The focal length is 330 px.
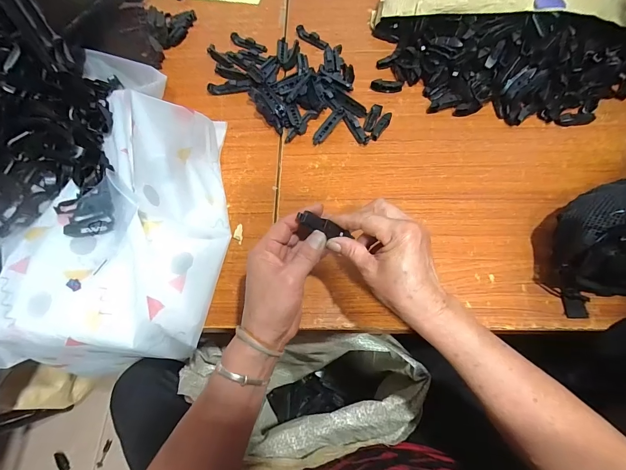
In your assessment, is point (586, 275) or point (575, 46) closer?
point (586, 275)

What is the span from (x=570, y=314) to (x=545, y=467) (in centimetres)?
19.8

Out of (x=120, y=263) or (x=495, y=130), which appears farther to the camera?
(x=495, y=130)

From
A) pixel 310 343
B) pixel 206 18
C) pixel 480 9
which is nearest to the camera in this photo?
pixel 310 343

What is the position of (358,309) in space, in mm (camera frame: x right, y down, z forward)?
(56, 91, 401)

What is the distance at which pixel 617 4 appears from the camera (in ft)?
1.815

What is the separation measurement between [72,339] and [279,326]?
280 mm

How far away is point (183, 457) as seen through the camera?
0.279 m

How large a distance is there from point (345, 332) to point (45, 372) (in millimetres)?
753

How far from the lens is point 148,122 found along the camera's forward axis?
0.362m

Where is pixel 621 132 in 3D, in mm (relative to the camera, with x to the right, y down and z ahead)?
(474, -157, 504)

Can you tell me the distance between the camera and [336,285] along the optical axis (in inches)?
16.43

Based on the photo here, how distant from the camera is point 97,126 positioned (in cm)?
48.8

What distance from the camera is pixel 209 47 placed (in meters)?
0.600

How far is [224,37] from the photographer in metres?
0.621

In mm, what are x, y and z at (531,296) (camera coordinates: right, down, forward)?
(269, 75, 402)

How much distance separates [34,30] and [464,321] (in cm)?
66.9

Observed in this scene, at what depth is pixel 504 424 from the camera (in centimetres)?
28.0

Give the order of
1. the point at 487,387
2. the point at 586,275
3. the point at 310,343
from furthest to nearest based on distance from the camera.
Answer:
1. the point at 310,343
2. the point at 586,275
3. the point at 487,387

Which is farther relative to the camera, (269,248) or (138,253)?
(138,253)

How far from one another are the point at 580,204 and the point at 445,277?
0.176m

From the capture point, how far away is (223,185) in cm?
47.8

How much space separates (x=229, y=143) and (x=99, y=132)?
0.188 metres
